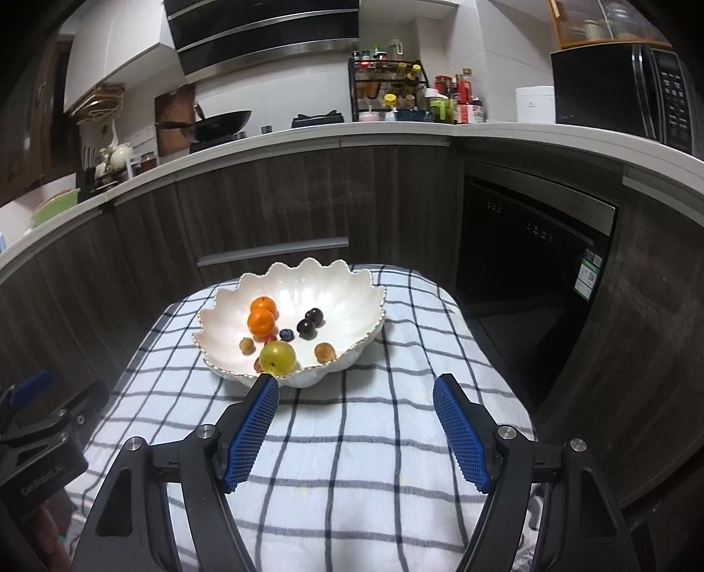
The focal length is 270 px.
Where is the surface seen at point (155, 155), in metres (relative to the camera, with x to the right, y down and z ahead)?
(-1.126, -0.834, 1.038)

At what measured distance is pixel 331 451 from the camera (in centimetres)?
25.1

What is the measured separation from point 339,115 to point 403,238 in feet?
1.753

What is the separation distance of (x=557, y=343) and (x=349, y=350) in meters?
0.461

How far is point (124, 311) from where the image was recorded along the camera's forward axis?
32.67 inches

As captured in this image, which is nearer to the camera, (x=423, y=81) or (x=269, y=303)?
(x=269, y=303)

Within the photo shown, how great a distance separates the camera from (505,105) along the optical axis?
669 mm

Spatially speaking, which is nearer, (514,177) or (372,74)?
(514,177)

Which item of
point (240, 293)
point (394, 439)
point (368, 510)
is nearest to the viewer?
point (368, 510)

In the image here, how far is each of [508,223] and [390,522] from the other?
66.4 centimetres

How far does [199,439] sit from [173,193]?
1000 millimetres

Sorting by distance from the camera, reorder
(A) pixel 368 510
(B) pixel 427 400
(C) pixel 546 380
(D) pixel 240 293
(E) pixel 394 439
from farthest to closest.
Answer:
(C) pixel 546 380 > (D) pixel 240 293 > (B) pixel 427 400 > (E) pixel 394 439 > (A) pixel 368 510

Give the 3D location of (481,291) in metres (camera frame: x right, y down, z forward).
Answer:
(0.398, -0.038, 0.798)

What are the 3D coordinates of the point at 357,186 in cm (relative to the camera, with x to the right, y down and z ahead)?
(0.3, -37.5, 81.7)

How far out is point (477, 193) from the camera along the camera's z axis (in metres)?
0.710

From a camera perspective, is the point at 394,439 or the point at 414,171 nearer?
the point at 394,439

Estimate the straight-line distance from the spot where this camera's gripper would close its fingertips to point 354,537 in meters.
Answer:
0.169

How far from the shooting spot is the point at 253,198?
0.803 meters

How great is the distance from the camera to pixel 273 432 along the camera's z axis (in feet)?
0.896

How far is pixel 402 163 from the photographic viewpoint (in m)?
0.780

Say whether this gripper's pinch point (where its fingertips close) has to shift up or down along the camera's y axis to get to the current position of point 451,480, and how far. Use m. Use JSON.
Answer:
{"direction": "down", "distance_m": 0.125}

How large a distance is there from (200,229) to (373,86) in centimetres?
95.1

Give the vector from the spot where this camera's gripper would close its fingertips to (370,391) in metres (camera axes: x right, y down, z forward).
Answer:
(0.017, 0.069, 0.186)

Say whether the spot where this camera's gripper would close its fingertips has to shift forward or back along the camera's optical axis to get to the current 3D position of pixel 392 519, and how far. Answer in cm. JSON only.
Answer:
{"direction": "forward", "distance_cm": 5.1}

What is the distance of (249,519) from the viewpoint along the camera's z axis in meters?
0.180

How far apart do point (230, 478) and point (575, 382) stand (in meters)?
0.570

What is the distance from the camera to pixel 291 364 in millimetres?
324
